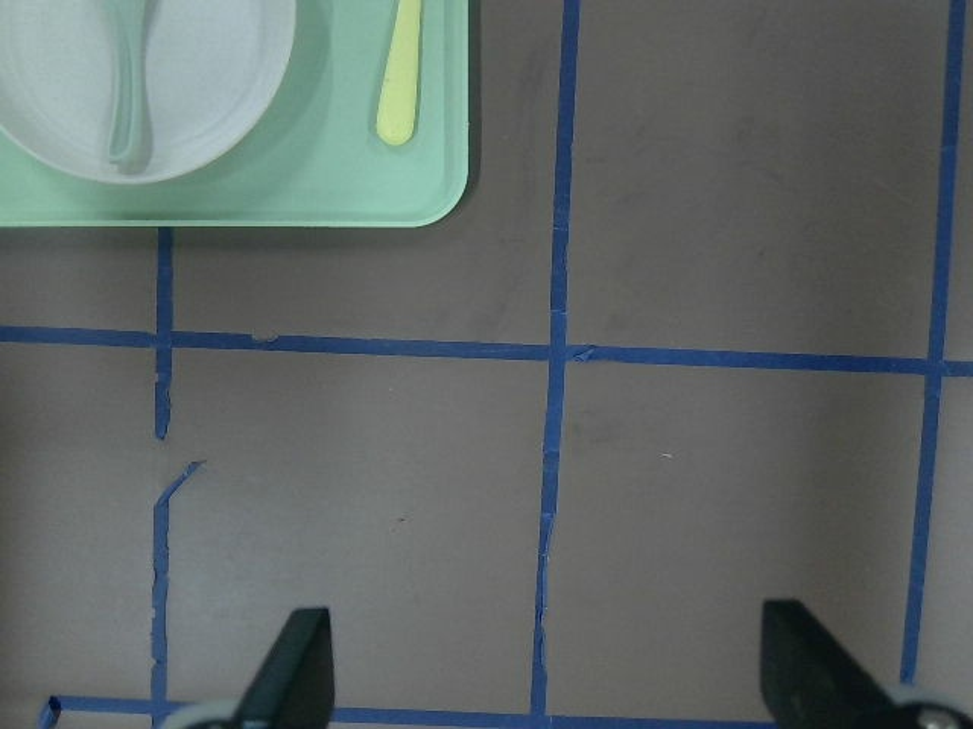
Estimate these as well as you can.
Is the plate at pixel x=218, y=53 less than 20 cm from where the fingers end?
Nope

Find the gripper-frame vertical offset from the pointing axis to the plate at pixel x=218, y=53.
21.8 cm up

